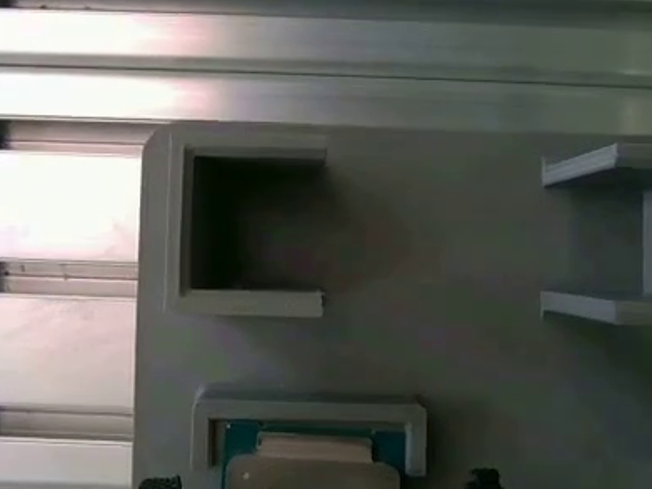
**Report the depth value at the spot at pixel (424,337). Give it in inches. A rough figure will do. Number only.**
7

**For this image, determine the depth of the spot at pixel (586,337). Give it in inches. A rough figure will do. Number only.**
7

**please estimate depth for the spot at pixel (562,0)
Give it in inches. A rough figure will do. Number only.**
7

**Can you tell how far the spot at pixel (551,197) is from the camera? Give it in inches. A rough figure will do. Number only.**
7

